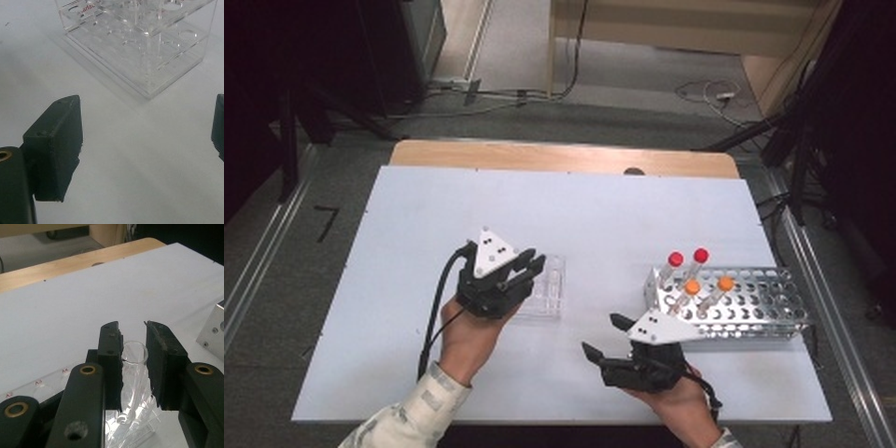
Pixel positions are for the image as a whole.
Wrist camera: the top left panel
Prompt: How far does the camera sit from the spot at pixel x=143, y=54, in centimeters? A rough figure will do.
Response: About 18 centimeters.

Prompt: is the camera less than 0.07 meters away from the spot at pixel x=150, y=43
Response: No.

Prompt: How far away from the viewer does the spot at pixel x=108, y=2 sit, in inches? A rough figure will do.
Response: About 7 inches.

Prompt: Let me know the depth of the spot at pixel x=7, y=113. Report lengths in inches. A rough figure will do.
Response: About 9 inches.

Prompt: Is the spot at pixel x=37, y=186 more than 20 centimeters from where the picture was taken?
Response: No.

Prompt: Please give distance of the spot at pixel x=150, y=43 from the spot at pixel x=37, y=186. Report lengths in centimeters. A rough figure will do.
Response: About 13 centimeters.

